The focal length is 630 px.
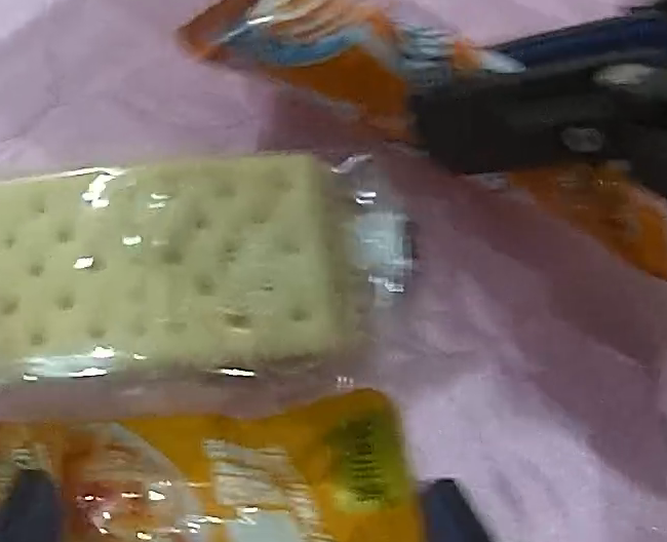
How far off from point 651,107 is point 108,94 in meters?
0.11

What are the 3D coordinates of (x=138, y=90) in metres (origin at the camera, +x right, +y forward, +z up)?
(-0.043, 0.134, 0.042)

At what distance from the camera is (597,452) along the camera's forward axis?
0.417ft

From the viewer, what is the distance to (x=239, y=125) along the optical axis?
137 millimetres

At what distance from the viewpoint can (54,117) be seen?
0.13 metres

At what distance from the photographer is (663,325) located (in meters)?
0.14

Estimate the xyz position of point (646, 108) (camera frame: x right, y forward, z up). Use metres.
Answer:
(0.056, 0.099, 0.029)

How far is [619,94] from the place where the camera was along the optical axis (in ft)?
0.33

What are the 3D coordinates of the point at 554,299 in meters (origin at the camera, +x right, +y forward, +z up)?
(0.050, 0.136, -0.006)

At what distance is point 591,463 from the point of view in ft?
0.41

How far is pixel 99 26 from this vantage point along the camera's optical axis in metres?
0.14

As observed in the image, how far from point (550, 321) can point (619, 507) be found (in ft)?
0.15

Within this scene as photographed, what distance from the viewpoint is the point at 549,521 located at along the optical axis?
0.394ft

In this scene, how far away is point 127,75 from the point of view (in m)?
0.14
